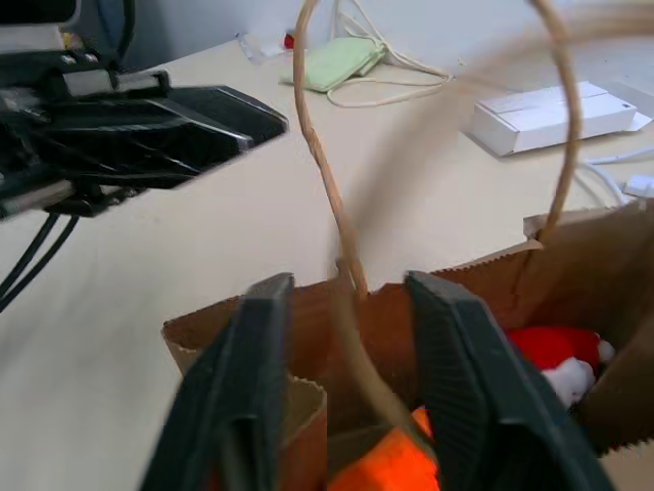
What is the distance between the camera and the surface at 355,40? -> 69.5 centimetres
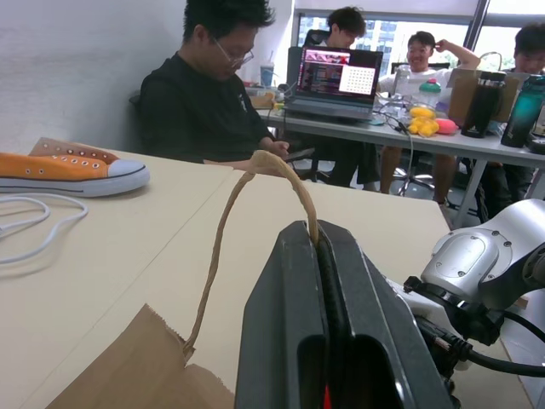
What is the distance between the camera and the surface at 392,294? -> 6.7 centimetres
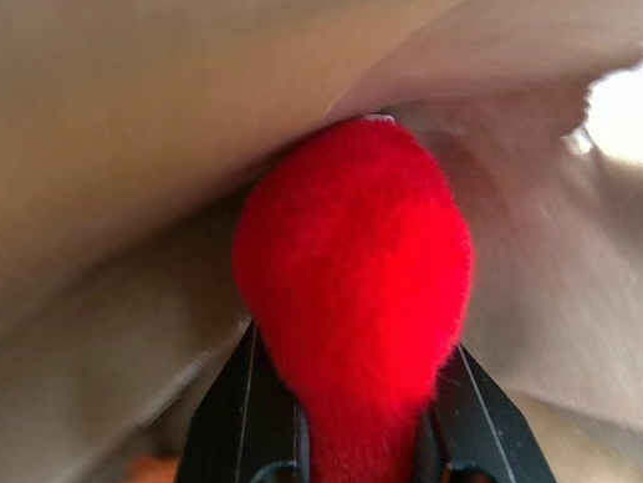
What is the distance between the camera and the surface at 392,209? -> 6.5 centimetres
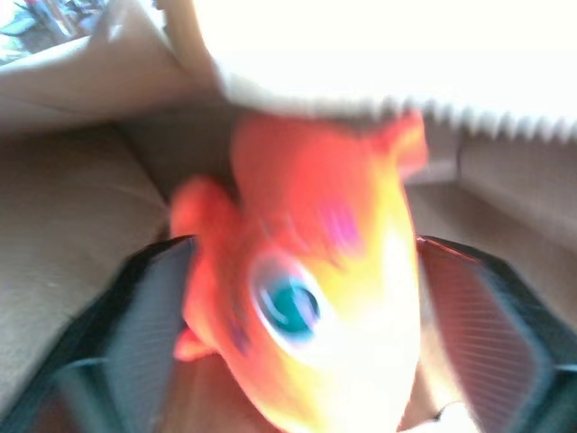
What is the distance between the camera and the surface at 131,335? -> 6.6 centimetres
